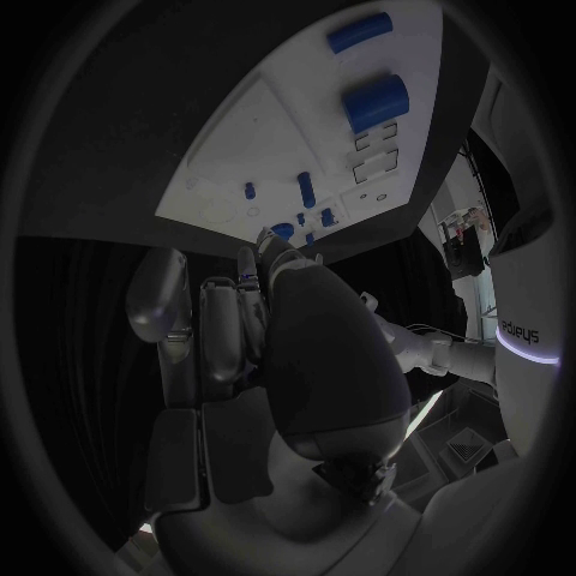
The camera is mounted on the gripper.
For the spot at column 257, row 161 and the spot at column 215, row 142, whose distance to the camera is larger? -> The spot at column 257, row 161 is farther.
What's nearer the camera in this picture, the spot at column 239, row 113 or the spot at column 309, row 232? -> The spot at column 239, row 113 is closest.
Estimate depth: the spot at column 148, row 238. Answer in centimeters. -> It's about 25 centimetres away.
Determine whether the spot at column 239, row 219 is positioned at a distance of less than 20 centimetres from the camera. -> no
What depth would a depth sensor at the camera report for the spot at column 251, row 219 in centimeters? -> The spot at column 251, row 219 sits about 29 centimetres away.
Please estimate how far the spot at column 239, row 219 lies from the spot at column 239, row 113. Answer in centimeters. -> Best guess: 18 centimetres.
